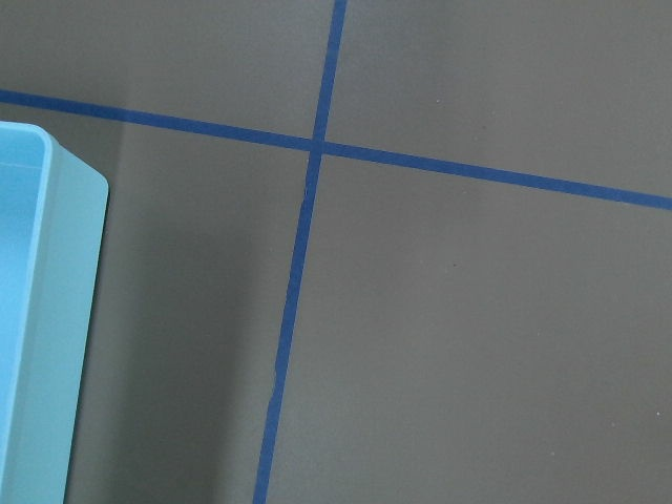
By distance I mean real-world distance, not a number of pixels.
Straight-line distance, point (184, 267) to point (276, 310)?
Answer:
83 millimeters
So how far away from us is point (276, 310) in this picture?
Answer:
399 millimeters
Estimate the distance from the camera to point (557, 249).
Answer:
418 millimeters
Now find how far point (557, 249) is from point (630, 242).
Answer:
67 millimeters
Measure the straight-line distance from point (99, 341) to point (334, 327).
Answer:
189 millimeters
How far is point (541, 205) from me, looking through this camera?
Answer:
421 millimeters
